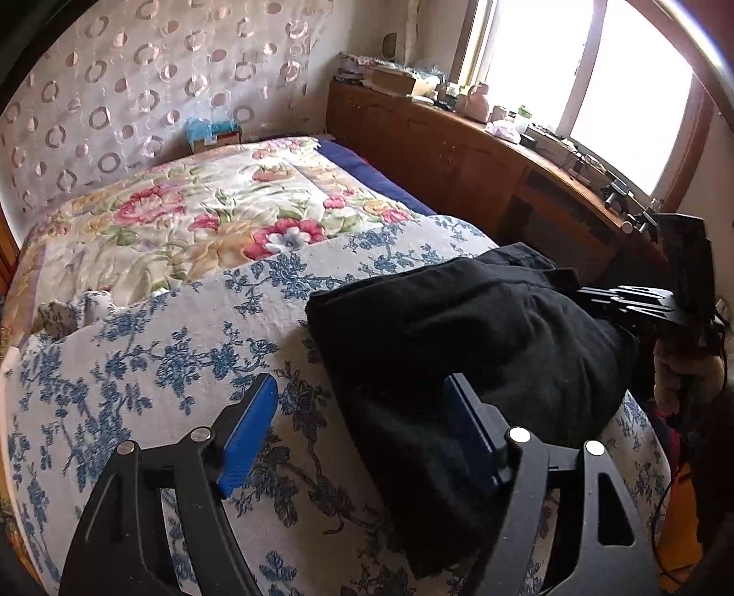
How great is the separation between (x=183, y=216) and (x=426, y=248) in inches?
27.81

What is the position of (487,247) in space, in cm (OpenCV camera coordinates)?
(14.2, -6.9, 28.9)

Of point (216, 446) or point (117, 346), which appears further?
point (117, 346)

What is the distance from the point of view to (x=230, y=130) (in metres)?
1.288

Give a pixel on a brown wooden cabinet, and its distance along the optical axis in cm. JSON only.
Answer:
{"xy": [441, 151], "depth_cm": 119.0}

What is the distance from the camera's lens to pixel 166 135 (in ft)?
3.731

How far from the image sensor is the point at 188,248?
22.50 inches

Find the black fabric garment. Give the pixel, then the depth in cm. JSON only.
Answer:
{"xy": [464, 335], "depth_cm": 14.4}

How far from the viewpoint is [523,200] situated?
3.220ft

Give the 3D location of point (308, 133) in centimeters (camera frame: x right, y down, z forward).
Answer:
(-36.4, -124.9, 170.9)

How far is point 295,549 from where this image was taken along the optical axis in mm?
98

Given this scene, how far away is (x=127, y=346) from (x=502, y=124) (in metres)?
1.470

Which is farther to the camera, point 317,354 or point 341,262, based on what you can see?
point 341,262

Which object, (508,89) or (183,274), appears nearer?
(183,274)

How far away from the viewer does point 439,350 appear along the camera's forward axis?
145mm

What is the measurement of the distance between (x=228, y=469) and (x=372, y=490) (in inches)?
3.54

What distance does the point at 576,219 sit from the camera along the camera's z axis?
829 millimetres

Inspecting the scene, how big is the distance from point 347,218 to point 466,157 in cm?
78.7

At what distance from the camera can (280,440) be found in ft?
0.442
